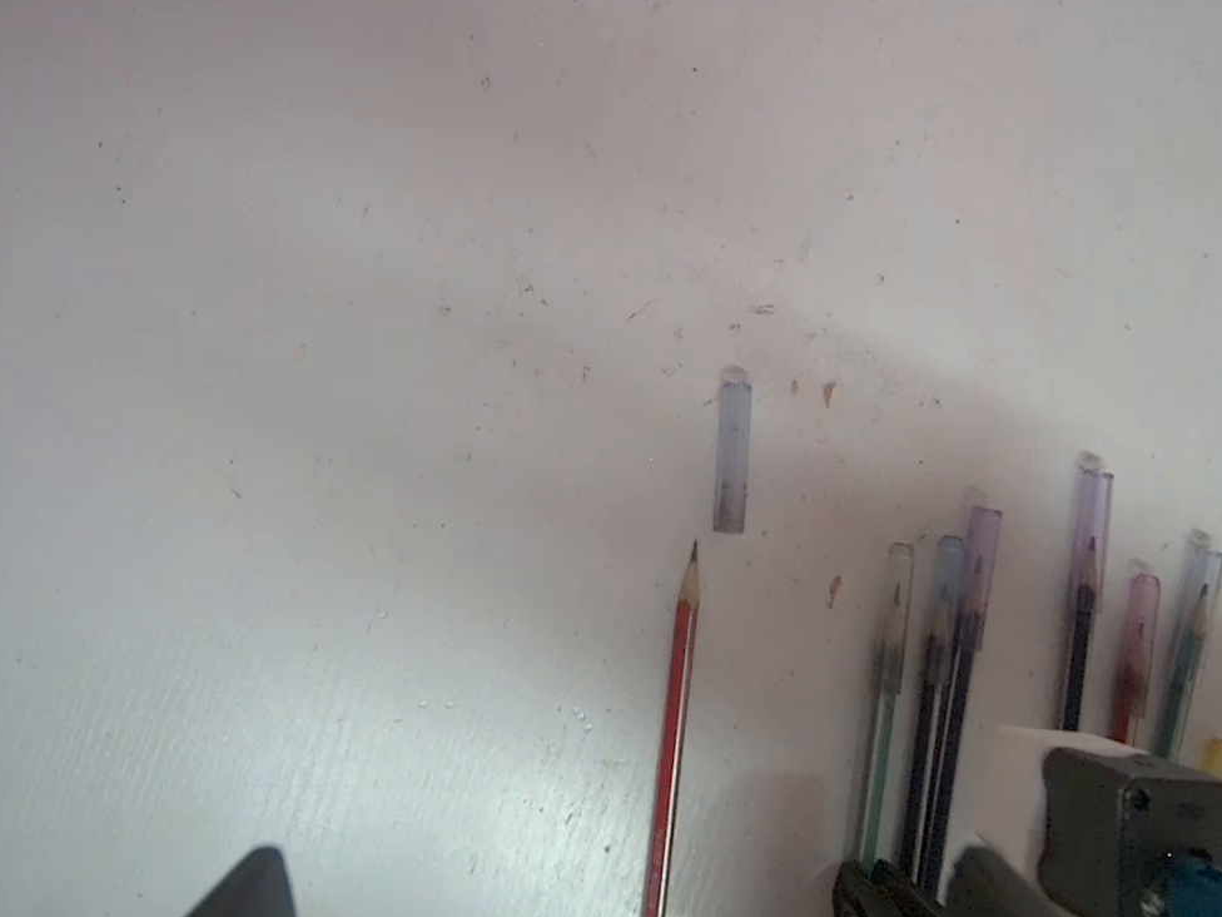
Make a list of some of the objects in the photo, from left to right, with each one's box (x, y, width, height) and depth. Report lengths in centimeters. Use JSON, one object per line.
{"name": "clear plastic pen cap", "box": [712, 366, 40, 168], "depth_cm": 28.1}
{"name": "capped pen", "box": [896, 535, 69, 344], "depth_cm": 29.7}
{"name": "capped pen", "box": [915, 506, 87, 393], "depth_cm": 29.8}
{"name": "clear plastic pen cap", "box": [920, 535, 45, 149], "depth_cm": 29.7}
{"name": "clear plastic pen cap", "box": [960, 506, 42, 112], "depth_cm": 29.8}
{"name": "capped pen", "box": [1060, 455, 54, 277], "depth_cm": 30.5}
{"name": "clear plastic pen cap", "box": [1069, 455, 45, 154], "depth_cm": 30.5}

